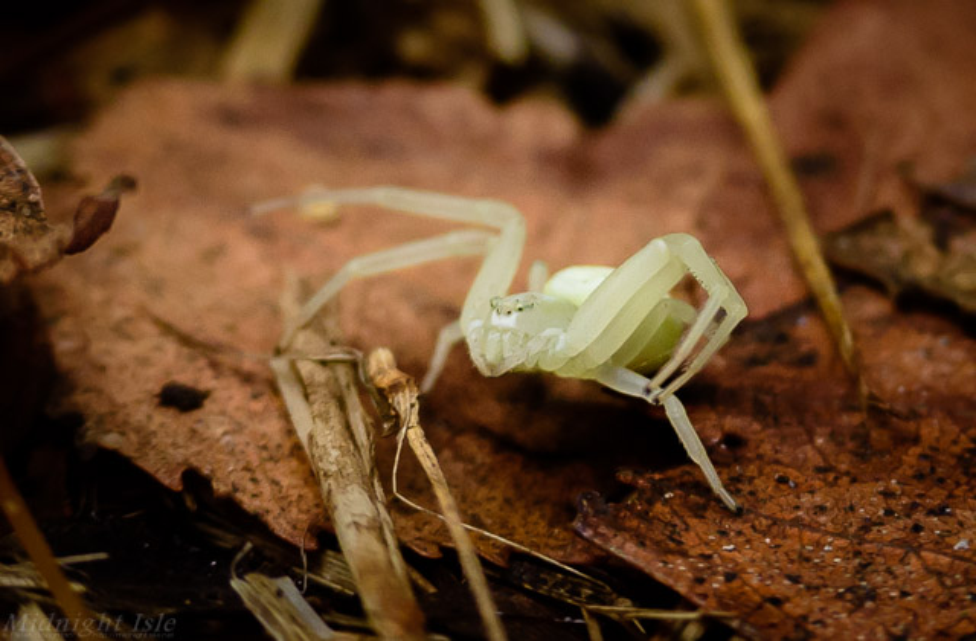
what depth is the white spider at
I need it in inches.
1.5 inches.

